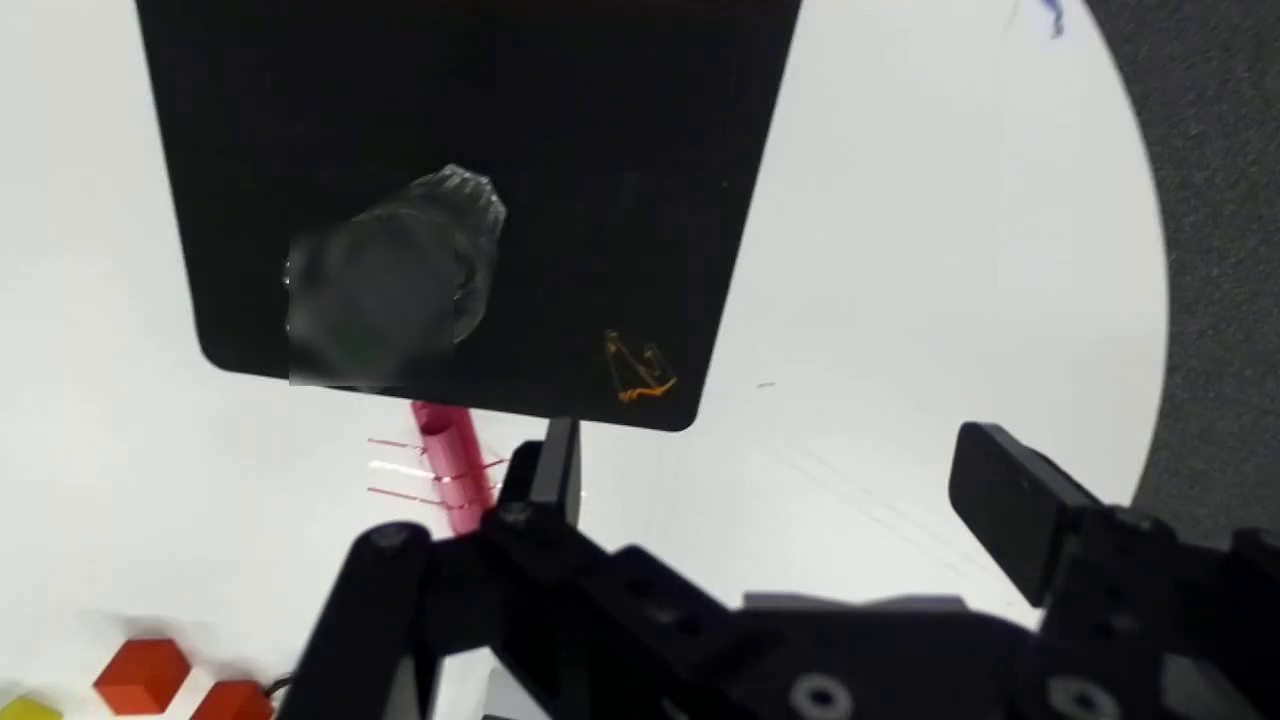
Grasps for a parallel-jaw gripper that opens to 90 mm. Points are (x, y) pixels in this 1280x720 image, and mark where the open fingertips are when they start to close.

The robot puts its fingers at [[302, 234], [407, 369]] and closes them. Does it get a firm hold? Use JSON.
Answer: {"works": true}

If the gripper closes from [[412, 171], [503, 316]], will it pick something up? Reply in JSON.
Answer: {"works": false, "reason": "off_balance"}

